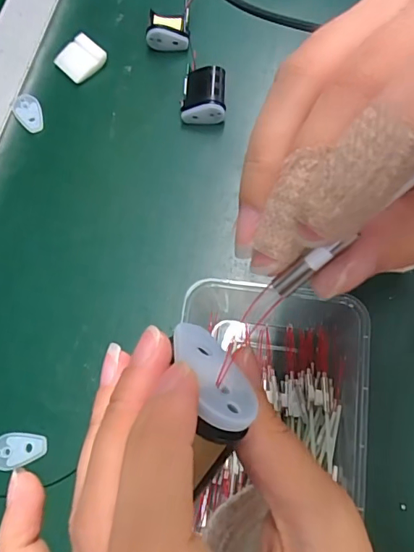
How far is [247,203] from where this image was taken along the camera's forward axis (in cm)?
11.3

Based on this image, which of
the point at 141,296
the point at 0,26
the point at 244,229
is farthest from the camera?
the point at 0,26

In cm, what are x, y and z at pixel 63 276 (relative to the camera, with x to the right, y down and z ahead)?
(-10.8, -0.1, 35.1)

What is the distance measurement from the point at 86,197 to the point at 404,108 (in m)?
0.316

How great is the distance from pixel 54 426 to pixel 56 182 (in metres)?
0.184

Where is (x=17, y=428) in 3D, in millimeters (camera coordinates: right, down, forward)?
(-127, 102, 322)

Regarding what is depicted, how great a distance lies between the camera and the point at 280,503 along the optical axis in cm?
12.4

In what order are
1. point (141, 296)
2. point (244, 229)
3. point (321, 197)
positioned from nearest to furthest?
point (321, 197) < point (244, 229) < point (141, 296)

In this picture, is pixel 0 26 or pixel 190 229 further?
pixel 0 26

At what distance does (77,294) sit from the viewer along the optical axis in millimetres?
346

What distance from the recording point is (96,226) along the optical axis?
0.359m

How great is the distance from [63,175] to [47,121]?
0.052m

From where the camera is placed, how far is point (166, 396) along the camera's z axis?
10.3 cm

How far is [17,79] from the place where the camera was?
395 mm

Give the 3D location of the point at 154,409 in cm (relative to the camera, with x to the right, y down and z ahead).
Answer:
(-1.1, 2.8, 10.1)

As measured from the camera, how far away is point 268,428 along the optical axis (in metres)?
0.129

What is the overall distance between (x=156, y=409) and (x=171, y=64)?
1.214 feet

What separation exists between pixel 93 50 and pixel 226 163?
15.5cm

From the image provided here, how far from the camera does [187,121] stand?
37.2cm

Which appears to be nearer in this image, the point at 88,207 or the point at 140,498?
the point at 140,498

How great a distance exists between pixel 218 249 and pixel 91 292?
99mm

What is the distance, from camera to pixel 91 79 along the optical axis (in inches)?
15.40
